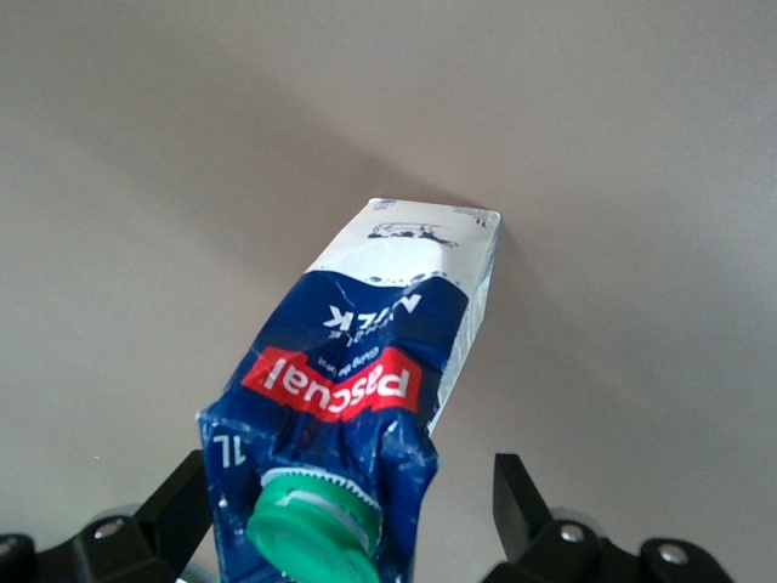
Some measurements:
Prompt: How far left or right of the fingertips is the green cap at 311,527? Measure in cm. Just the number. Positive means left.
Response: +0.7

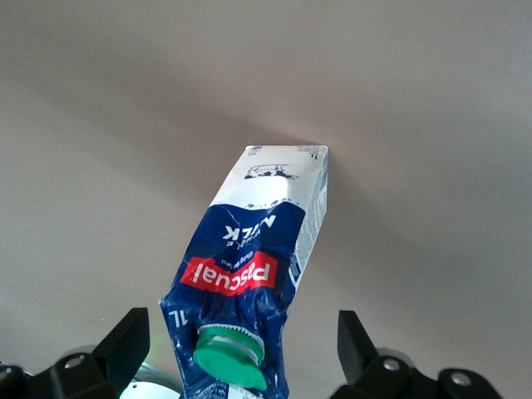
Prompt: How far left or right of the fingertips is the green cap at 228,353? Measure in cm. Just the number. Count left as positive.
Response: +0.6

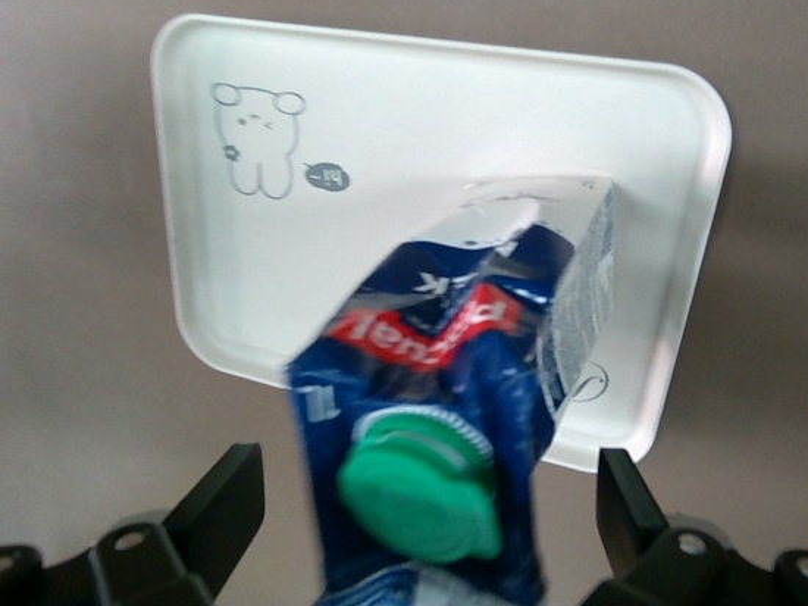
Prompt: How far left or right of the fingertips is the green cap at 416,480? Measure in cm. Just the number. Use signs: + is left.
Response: +0.1

